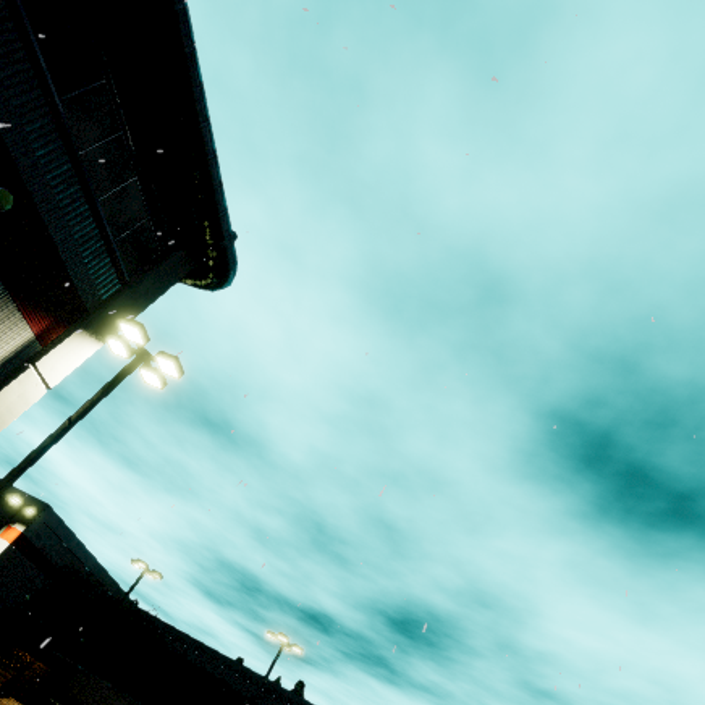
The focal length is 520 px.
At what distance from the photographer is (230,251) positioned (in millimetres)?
16399

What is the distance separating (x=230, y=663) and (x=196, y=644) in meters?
4.20

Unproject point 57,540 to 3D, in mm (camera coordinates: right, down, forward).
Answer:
(-23681, 15364, 41785)

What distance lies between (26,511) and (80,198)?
3512cm

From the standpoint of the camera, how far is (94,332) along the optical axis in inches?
548

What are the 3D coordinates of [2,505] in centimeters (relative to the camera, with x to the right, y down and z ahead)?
(-2658, 1182, 3981)

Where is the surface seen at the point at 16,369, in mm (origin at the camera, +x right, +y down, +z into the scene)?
(-7790, 449, 12359)

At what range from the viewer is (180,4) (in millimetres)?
12013

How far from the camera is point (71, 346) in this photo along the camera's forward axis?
13392mm

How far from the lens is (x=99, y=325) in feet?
46.0

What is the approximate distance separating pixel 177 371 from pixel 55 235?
4324 millimetres

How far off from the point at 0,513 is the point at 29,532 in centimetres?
283

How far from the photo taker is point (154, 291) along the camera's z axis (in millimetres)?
15519

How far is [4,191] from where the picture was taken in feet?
35.7

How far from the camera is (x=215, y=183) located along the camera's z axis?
14858 mm

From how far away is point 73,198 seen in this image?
41.0 feet
